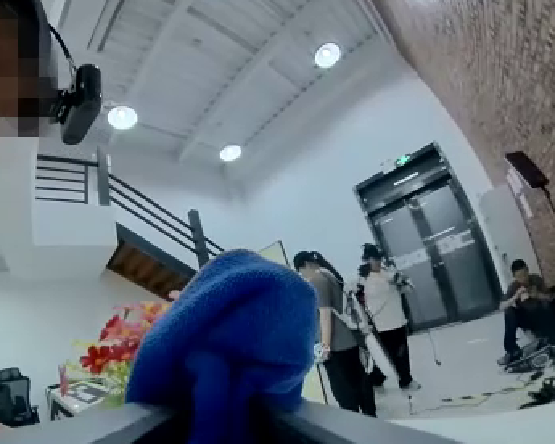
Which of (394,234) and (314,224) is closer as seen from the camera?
(394,234)

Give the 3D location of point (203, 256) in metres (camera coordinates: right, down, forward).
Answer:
(-1.292, 0.586, 4.117)

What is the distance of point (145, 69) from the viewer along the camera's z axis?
4012mm

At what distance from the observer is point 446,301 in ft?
13.580

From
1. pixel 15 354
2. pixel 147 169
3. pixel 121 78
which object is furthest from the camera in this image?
pixel 147 169

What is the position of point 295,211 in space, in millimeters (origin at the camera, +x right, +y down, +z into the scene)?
(443, -265, 6250)

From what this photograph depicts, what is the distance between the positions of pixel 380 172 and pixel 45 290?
6601mm

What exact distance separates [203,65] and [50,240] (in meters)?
4.428

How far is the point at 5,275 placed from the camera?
7.454 feet

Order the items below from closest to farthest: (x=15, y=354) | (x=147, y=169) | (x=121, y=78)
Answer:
(x=15, y=354)
(x=121, y=78)
(x=147, y=169)

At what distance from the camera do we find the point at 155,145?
5931 mm

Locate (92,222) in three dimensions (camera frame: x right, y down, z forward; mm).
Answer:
(-2428, -95, 2689)

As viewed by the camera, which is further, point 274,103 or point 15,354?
point 274,103

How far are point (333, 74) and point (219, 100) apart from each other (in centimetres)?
278.6

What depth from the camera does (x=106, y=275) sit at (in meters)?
3.617

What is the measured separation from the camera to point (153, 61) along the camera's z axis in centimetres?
395.0

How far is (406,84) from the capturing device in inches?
194.24

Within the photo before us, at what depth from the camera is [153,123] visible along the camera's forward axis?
17.505 ft

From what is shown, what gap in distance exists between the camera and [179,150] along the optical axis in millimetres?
6446

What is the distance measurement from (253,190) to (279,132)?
1738 mm

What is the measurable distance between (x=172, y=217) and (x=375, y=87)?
5.150 m

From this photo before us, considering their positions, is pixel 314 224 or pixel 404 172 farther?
pixel 314 224

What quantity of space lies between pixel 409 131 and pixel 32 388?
7957 mm
